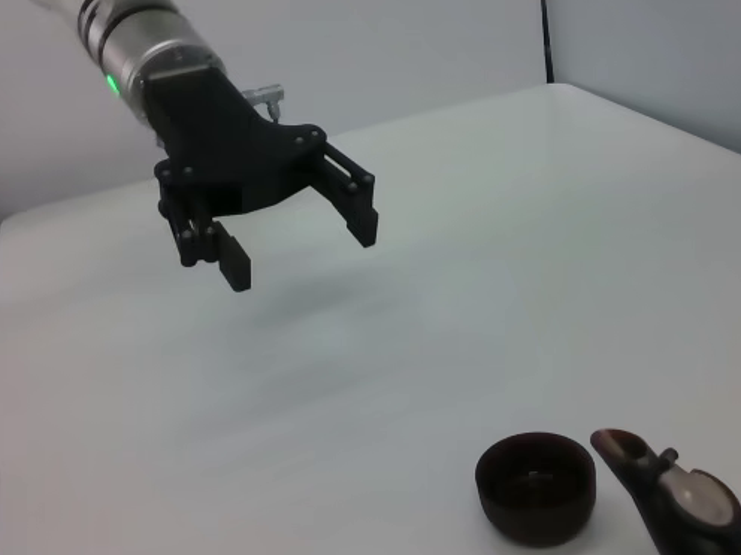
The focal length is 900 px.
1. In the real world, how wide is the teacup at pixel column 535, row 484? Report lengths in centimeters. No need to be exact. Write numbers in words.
five centimetres
